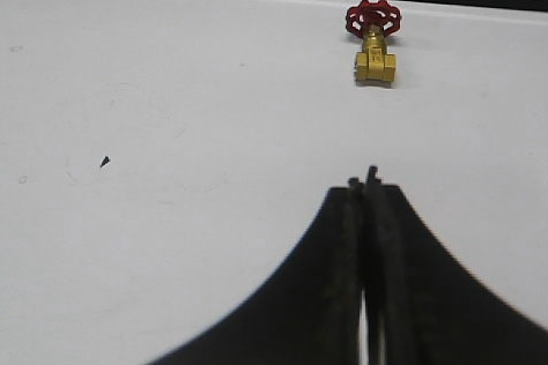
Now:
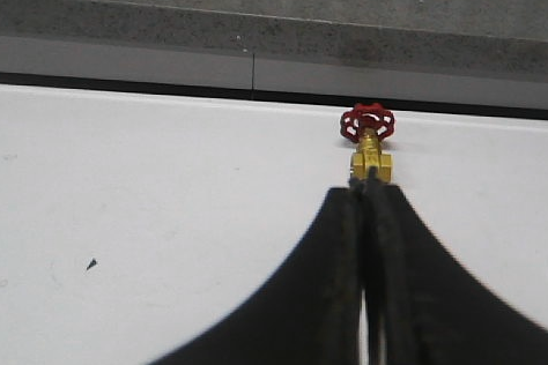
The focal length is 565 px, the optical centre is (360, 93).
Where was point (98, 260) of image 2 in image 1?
[111, 157]
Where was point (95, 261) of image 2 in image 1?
[108, 158]
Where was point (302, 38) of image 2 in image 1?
out of view
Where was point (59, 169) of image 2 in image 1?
[65, 62]
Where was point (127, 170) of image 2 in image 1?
[133, 64]
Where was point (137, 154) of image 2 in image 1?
[141, 46]
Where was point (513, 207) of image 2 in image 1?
[516, 108]
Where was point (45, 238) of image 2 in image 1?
[59, 134]
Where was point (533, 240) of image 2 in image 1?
[532, 143]
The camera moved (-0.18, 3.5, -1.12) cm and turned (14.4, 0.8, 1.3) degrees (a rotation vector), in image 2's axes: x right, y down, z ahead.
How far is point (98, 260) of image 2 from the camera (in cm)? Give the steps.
In image 1: (111, 157)
Lens distortion: small
Corrected for the turn = (111, 157) rotated by (-14.4, -0.8, -1.3) degrees = (88, 316)
Parallax in y = 316 - 260 = 56 px
Pixels from centre = 316 - 93 = 223 px
Depth = (focal length * move down - pixels from centre * move ahead) / parallax = (565 * 3.5 - 223 * (-1.12)) / 56 = (1977.5 - (-249.76)) / 56 = 2227.26 / 56 = 39.8 cm
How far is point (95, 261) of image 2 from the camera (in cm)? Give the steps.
In image 1: (108, 158)
Lens distortion: small
Corrected for the turn = (108, 158) rotated by (-14.4, -0.8, -1.3) degrees = (85, 317)
Parallax in y = 317 - 261 = 56 px
Pixels from centre = 317 - 93 = 224 px
Depth = (focal length * move down - pixels from centre * move ahead) / parallax = (565 * 3.5 - 224 * (-1.12)) / 56 = (1977.5 - (-250.88)) / 56 = 2228.38 / 56 = 39.8 cm
